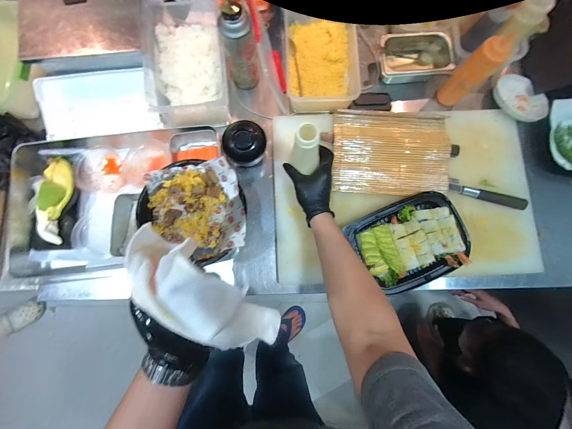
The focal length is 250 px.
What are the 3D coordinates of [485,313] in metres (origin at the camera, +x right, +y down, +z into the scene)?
(0.973, 0.485, 1.230)

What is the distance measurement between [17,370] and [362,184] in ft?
6.143

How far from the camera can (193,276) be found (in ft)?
0.740

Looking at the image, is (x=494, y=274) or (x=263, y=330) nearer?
(x=263, y=330)

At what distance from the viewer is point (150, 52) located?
52.8 centimetres

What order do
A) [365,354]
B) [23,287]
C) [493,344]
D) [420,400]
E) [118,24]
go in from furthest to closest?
[493,344], [23,287], [118,24], [365,354], [420,400]

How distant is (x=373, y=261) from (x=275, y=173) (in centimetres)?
28.9

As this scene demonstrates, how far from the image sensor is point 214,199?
1.694ft

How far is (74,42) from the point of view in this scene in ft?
1.623

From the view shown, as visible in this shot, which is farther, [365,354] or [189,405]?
[189,405]

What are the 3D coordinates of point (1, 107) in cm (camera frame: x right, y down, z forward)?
(-62.4, -23.4, 55.1)

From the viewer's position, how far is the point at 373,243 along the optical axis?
52.7 centimetres

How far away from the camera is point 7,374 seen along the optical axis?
4.096ft

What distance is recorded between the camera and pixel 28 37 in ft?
1.574

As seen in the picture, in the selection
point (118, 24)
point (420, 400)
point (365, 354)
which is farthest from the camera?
point (118, 24)

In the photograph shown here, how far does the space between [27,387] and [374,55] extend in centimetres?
208.1

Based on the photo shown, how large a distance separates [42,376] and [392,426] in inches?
71.42

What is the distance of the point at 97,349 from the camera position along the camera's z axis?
1.374 m

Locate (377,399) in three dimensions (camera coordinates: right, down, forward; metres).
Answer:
(0.102, 0.205, 0.280)

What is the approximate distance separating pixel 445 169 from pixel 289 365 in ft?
2.609

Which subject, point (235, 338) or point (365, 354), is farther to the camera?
point (365, 354)

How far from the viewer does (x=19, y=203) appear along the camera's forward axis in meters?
0.533

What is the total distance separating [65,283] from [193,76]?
54.6 centimetres
